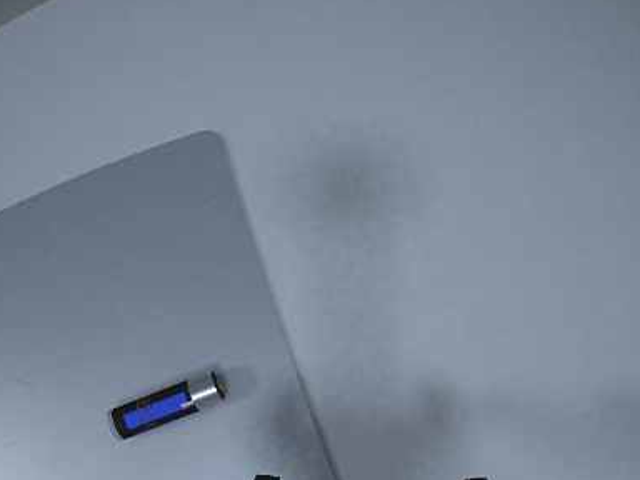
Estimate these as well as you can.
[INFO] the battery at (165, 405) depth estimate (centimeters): 22
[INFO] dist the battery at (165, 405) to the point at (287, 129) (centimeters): 20
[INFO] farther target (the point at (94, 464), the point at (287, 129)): point at (287, 129)
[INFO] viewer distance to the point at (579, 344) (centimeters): 26
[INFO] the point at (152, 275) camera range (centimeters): 27
